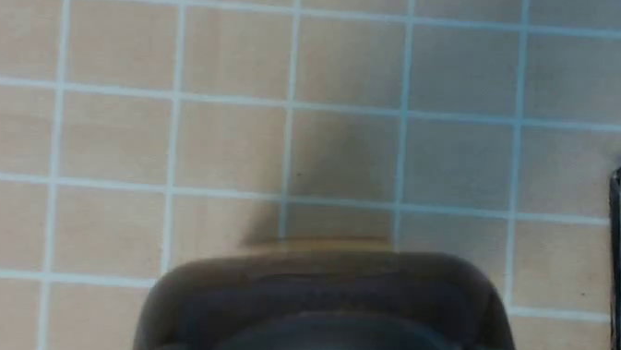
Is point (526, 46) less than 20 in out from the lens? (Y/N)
Y
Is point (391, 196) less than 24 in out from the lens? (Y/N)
Y
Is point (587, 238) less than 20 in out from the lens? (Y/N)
Y
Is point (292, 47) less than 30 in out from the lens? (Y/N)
Y
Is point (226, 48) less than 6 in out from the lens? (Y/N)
N
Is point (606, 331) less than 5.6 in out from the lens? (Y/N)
N
